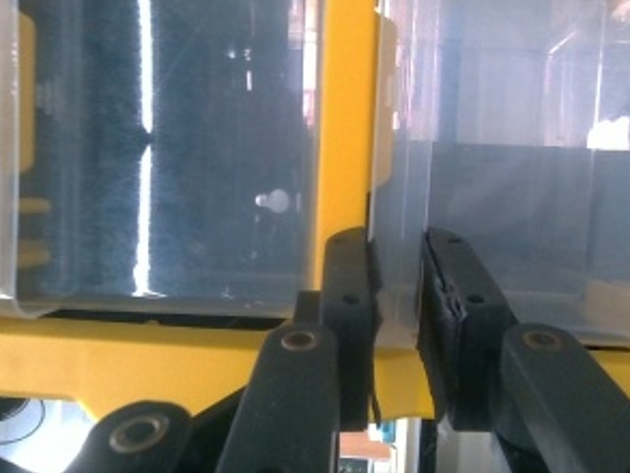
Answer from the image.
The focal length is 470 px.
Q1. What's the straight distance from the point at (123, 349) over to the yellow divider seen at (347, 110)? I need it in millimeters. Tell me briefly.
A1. Estimated: 67 mm.

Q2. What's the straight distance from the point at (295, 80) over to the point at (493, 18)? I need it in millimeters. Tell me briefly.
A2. Estimated: 44 mm.

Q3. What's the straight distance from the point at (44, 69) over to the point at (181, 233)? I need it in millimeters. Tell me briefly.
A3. Estimated: 50 mm.

